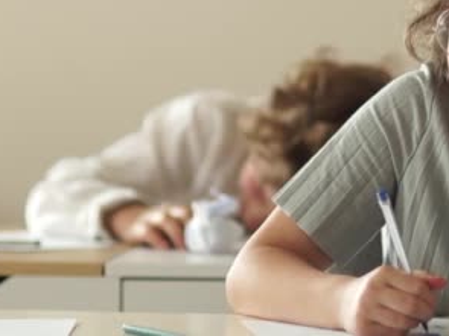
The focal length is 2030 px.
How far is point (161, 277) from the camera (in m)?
2.569
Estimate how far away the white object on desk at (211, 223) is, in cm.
275.2
